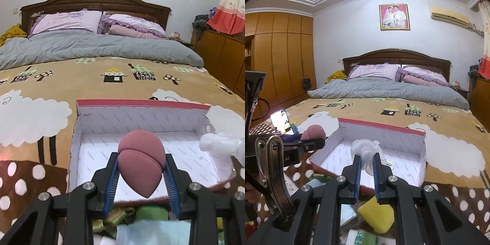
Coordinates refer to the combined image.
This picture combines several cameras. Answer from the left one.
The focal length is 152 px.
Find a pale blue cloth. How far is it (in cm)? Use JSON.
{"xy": [151, 241], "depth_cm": 13.1}
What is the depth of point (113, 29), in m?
1.248
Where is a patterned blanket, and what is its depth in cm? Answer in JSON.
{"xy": [22, 87], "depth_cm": 46.3}
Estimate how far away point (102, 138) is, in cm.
30.9
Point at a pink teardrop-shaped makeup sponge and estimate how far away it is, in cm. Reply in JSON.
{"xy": [141, 160], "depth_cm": 9.9}
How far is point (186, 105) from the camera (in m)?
0.299
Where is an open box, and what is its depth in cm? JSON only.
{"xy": [136, 112], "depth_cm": 29.6}
